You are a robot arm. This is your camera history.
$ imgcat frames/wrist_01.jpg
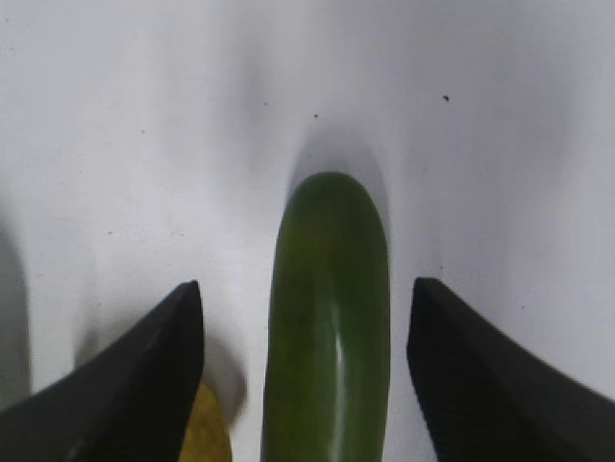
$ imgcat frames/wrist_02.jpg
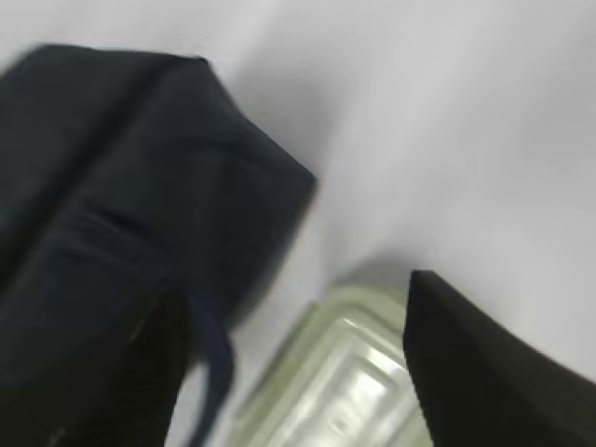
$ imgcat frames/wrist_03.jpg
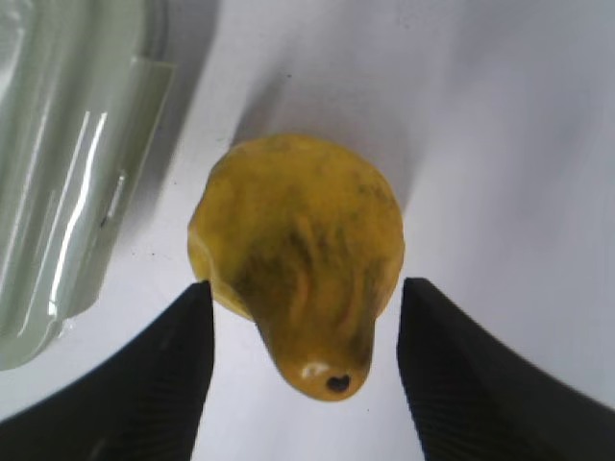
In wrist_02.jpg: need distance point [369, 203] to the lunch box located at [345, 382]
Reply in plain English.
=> Looks like 125 millimetres.
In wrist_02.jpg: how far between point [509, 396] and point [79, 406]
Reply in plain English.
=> Approximately 62 millimetres.
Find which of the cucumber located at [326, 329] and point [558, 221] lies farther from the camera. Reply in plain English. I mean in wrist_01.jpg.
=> Point [558, 221] lies farther out.
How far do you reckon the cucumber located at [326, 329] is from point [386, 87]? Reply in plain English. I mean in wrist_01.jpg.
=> roughly 87 millimetres
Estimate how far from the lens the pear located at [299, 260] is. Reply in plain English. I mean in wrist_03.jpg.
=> It's about 126 millimetres away.
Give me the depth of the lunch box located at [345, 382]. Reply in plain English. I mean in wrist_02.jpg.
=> The camera is 258 millimetres from the lunch box located at [345, 382].
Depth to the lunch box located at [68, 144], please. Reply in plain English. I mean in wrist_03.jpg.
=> Its depth is about 126 millimetres.
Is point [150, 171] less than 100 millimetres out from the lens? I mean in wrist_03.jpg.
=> Nope.
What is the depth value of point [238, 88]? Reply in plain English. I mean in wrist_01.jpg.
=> Maybe 174 millimetres.
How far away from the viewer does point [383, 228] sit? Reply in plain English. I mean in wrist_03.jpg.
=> It's 143 millimetres away.
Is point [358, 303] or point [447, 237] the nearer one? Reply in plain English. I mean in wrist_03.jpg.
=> Point [358, 303] is closer to the camera.
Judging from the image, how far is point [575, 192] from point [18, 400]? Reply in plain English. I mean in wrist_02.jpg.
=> Approximately 307 millimetres.
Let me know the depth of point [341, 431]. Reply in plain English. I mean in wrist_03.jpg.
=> I'd say 222 millimetres.
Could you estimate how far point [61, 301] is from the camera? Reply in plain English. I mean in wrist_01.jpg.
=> It's about 197 millimetres away.
